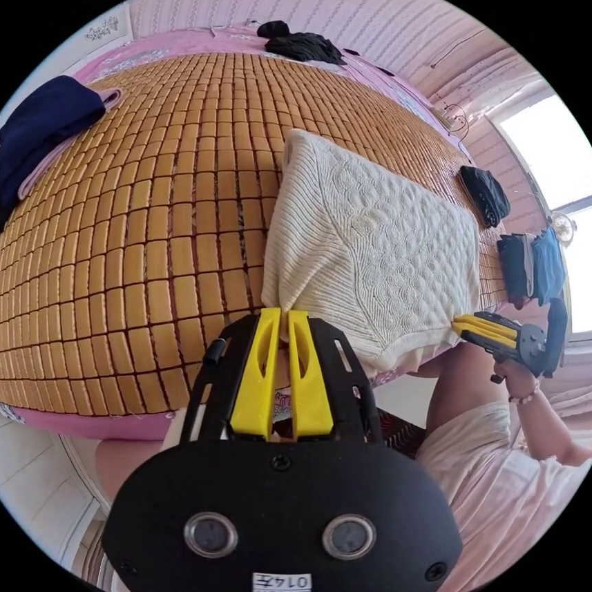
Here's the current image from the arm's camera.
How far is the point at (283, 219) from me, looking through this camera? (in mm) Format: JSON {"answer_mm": 163}
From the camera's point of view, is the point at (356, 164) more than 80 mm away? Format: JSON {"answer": true}
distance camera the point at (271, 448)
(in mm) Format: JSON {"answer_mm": 46}
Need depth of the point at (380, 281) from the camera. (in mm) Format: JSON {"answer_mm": 207}
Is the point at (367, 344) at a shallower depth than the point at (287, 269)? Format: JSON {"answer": false}
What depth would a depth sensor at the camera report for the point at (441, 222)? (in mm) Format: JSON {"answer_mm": 257}
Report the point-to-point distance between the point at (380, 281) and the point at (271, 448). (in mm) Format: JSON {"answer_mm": 200}
